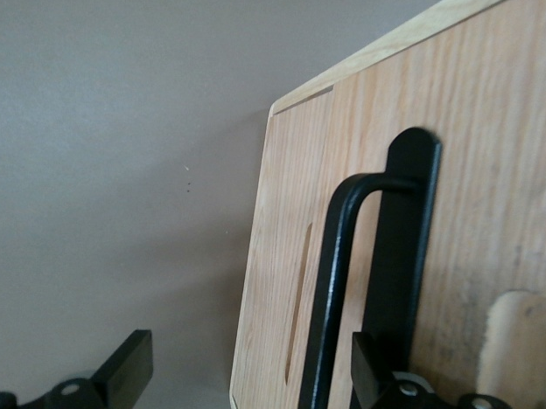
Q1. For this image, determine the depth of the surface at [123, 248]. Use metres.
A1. Roughly 0.338m

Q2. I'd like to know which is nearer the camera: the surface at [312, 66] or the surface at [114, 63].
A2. The surface at [114, 63]

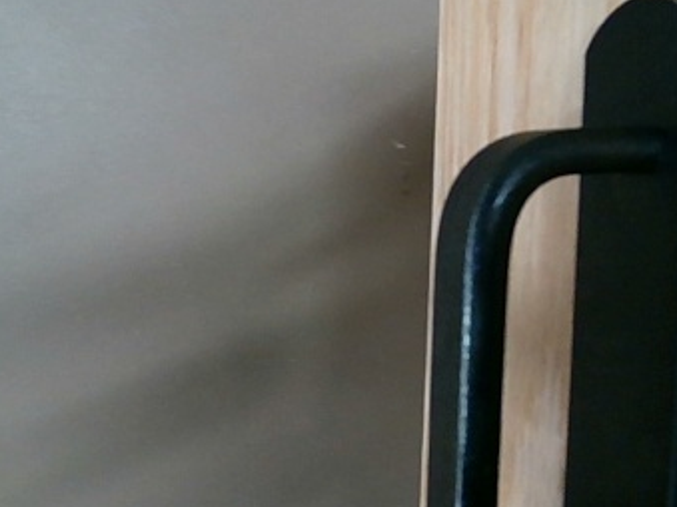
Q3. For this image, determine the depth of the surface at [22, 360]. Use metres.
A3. Roughly 0.339m

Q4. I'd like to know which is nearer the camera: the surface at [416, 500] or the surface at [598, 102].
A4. The surface at [598, 102]

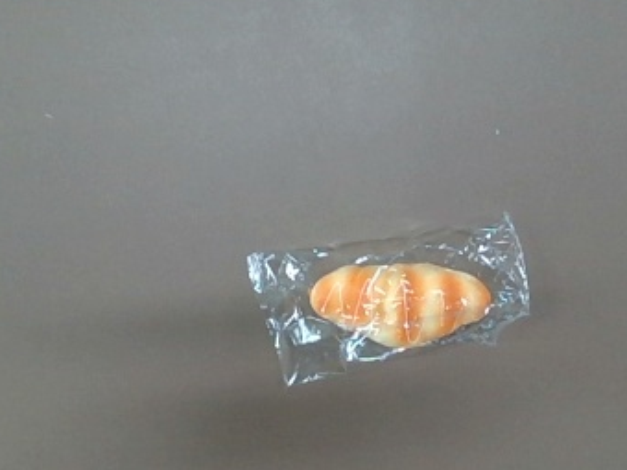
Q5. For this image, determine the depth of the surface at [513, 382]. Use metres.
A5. Roughly 0.558m

